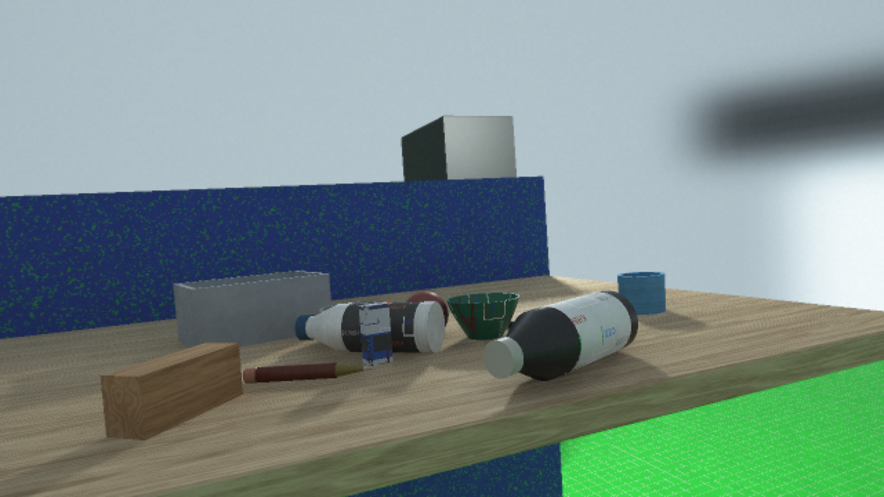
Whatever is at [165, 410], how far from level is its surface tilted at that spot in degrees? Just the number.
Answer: 90
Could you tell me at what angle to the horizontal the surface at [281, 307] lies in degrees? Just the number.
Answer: 90
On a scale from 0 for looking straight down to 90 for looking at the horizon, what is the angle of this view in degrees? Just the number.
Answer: 87
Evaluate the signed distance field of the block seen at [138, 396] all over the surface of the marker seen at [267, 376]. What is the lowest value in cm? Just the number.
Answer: 2.5
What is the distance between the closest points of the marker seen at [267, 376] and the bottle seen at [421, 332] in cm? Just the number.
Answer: 6.8
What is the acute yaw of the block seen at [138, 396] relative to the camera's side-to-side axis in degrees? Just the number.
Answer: 71
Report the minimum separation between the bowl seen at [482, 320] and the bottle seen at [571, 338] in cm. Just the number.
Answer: 8.8
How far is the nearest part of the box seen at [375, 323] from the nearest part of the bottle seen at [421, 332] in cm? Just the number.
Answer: 0.6
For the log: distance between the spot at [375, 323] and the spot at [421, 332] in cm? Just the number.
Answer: 5.0
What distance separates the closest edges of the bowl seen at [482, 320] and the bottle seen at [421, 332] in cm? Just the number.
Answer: 2.2
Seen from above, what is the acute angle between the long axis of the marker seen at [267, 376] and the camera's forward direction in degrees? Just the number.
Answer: 88
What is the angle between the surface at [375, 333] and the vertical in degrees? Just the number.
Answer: 0
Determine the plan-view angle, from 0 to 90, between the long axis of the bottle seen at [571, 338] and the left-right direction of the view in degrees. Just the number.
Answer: 46
